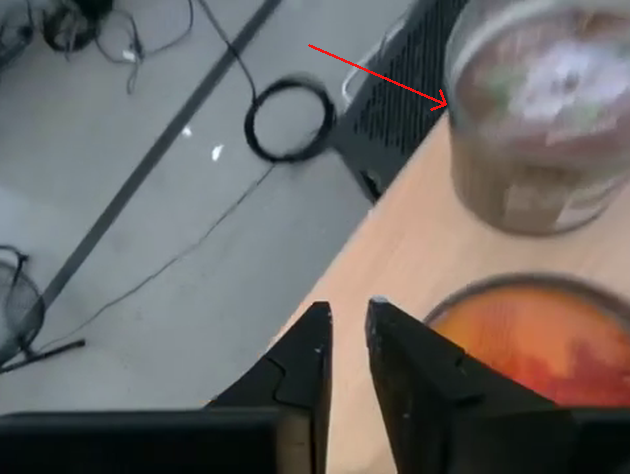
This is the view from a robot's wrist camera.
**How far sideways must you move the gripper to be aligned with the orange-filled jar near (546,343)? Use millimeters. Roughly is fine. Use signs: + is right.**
+92

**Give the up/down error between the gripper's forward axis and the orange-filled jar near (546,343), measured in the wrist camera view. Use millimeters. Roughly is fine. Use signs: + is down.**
+47

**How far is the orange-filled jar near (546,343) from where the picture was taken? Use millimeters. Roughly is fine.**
180

